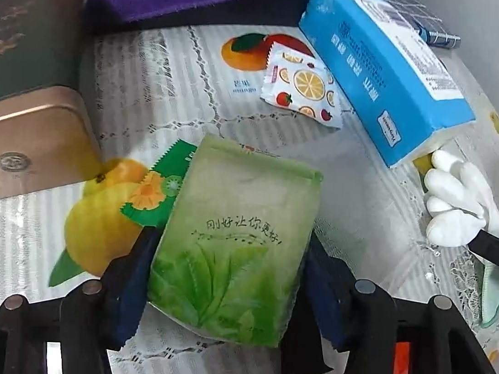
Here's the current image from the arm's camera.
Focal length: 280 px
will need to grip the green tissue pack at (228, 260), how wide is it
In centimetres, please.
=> ~5.2 centimetres
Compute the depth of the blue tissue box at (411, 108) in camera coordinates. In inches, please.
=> ~5.8 inches
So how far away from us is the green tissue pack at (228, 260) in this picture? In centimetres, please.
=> ~9.4 centimetres
